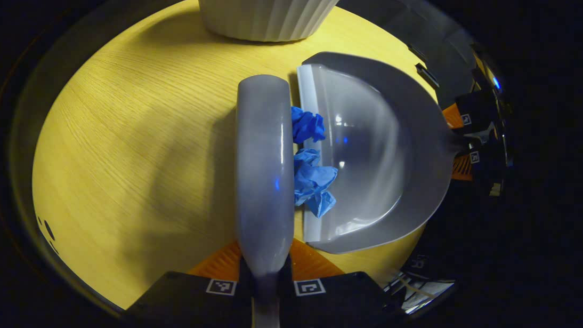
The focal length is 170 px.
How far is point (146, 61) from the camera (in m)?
0.151
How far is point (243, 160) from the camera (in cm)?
10.6
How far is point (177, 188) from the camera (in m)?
0.143
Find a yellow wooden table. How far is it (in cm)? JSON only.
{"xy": [139, 146], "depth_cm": 14.0}
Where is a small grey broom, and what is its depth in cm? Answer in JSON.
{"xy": [265, 167], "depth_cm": 10.5}
